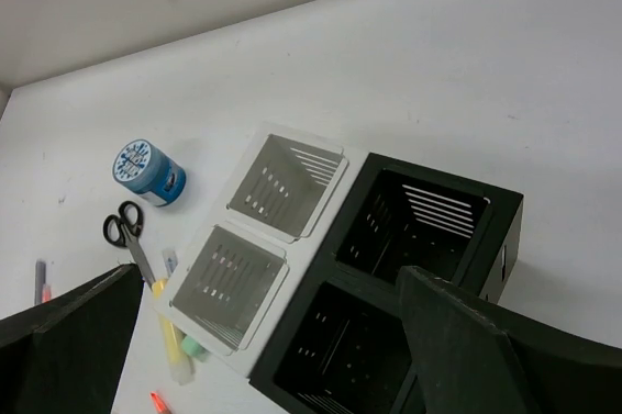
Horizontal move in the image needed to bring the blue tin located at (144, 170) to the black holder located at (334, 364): right.
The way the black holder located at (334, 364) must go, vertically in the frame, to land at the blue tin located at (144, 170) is up.
